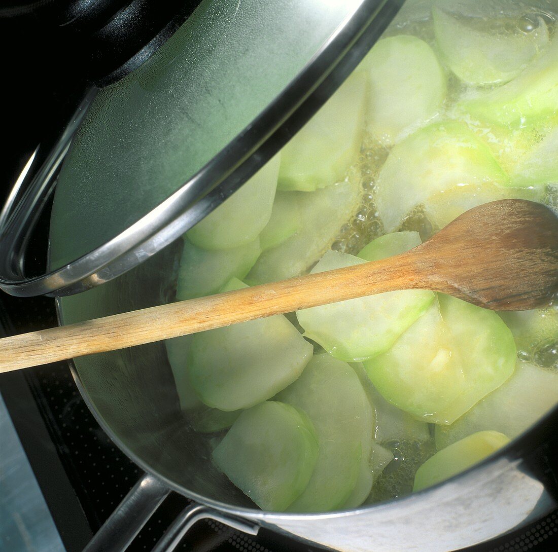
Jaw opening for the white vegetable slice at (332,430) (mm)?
49mm
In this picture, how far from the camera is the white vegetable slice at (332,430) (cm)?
38.4cm
